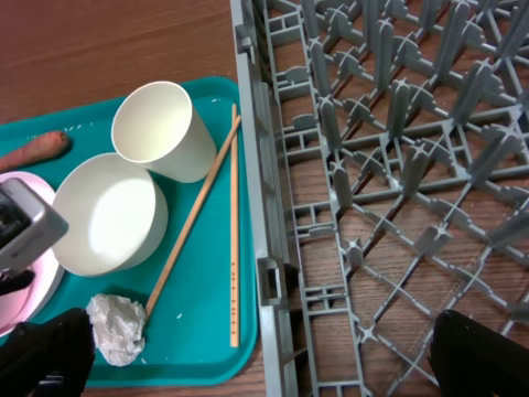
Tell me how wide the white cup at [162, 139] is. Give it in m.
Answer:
0.094
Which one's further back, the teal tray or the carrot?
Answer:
carrot
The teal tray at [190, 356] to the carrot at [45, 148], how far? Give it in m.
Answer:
0.289
